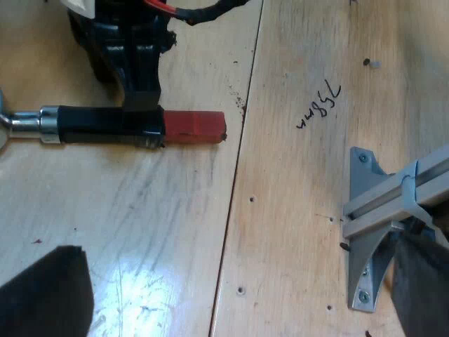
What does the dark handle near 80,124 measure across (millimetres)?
25 mm
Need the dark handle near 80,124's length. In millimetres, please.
71 mm
